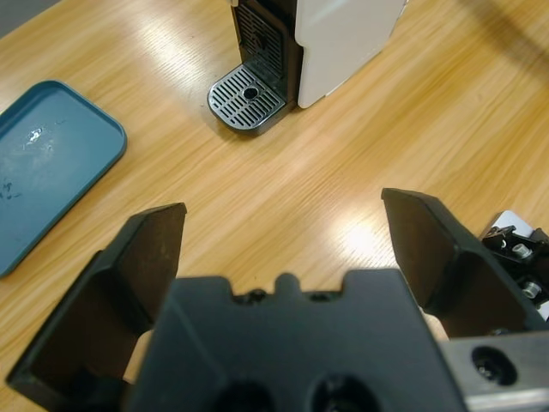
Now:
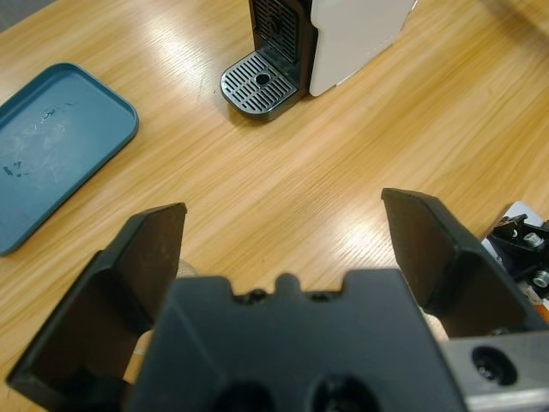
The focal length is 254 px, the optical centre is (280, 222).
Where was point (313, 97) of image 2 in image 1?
[302, 109]
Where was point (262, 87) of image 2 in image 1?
[250, 101]
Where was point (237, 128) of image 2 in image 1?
[226, 143]
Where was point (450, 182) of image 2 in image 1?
[440, 191]
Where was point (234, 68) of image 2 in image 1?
[221, 82]
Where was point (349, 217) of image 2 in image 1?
[340, 230]
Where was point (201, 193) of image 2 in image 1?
[192, 210]
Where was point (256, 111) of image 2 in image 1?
[245, 126]
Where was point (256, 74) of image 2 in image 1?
[243, 88]
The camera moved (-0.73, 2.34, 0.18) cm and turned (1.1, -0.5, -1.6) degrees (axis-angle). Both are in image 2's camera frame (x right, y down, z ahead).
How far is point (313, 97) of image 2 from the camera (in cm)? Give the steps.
Same point in image 1: (302, 109)
Lens distortion: small
Without the rotation = (302, 109) rotated by (-1.1, 0.5, 1.6) degrees = (307, 115)
Disparity in y = 115 - 97 = 18 px
Pixels from centre = 115 - 222 = -107 px
Depth = (focal length * move down - pixels from centre * move ahead) / disparity = (254 * 2.34 - (-107) * 0.18) / 18 = (594.36 - (-19.26)) / 18 = 613.62 / 18 = 34.1 cm
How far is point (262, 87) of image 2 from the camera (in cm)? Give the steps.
Same point in image 1: (250, 101)
Lens distortion: small
Without the rotation = (250, 101) rotated by (-1.1, 0.5, 1.6) degrees = (256, 106)
Disparity in y = 106 - 87 = 19 px
Pixels from centre = 106 - 222 = -116 px
Depth = (focal length * move down - pixels from centre * move ahead) / disparity = (254 * 2.34 - (-116) * 0.18) / 19 = (594.36 - (-20.88)) / 19 = 615.24 / 19 = 32.4 cm
